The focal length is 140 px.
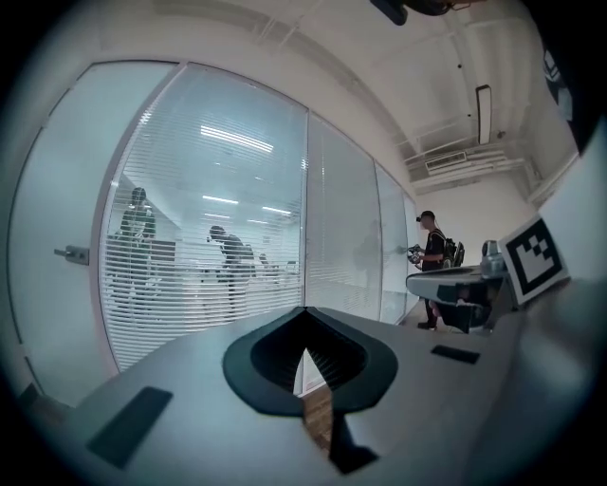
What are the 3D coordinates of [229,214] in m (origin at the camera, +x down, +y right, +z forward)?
(-0.125, -0.356, 0.624)

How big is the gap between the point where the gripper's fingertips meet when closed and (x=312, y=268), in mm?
797

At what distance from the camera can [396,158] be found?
8.096 feet

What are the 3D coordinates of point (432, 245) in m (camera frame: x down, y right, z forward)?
(0.061, 1.611, 1.440)

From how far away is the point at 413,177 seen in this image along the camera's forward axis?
3.03 m

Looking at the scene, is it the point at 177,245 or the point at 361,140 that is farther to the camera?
the point at 361,140

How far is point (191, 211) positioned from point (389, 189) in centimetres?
228.7

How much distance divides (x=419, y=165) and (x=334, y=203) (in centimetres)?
367.9

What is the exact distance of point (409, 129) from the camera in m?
2.11

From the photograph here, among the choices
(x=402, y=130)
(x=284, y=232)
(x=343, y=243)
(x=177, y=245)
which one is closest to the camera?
(x=177, y=245)

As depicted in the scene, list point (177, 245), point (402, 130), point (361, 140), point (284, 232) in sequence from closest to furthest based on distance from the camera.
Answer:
point (177, 245), point (284, 232), point (361, 140), point (402, 130)

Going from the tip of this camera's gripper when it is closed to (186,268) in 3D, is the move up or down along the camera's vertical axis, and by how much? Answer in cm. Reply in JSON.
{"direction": "down", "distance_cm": 6.3}

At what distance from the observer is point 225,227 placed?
61.1 centimetres

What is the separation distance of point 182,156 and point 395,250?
7.477 feet

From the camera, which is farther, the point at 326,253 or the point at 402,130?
the point at 402,130

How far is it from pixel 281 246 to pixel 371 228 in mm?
1035

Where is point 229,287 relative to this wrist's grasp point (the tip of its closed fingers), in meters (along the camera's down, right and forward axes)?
(0.162, -0.356, 0.490)

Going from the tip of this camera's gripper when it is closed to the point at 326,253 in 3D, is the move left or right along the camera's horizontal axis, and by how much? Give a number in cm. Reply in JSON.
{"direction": "right", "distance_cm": 14.6}

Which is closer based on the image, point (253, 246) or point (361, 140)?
point (253, 246)

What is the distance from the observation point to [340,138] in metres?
1.23

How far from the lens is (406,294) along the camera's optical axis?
6.758 ft

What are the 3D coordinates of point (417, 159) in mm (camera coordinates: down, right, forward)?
(-2014, 2825, 2733)

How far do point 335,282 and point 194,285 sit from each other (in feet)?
2.84

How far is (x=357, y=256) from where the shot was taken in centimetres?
119.7

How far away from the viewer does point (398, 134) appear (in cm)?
237.0

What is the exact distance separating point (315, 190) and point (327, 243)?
383mm

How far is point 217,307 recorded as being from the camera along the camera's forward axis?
55.7 cm
